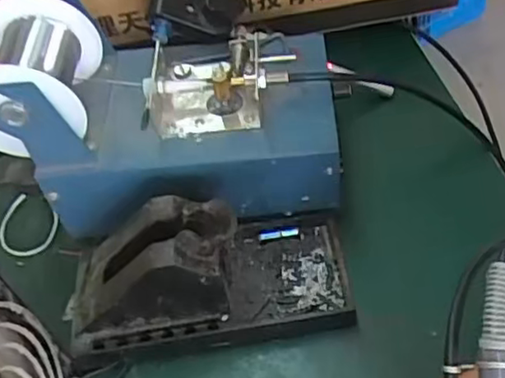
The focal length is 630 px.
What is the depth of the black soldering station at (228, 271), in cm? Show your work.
Edge pixels: (66, 313), (346, 267)
Real span ≈ 16.3 cm
Apparent span = √((346 − 66)² + (313 − 267)²) = 284 px
Depth = focal length × real span / apparent span = 630 × 16.3 / 284 = 36.2 cm
